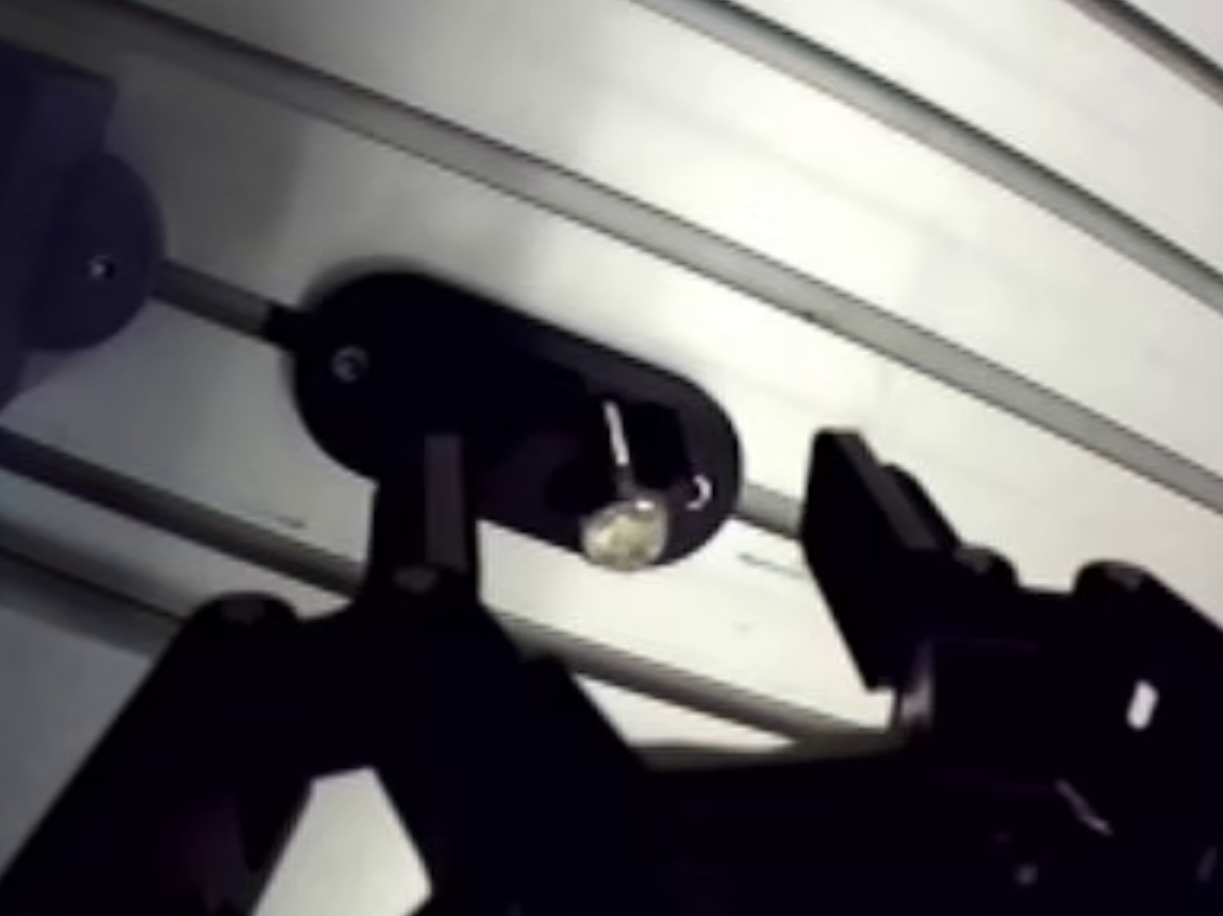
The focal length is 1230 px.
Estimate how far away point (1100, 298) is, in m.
0.279
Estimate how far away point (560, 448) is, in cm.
26.4
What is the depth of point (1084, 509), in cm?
29.0
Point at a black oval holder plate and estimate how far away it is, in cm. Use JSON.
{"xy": [426, 362], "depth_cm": 25.8}
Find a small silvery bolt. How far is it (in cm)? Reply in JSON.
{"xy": [627, 525], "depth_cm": 22.7}
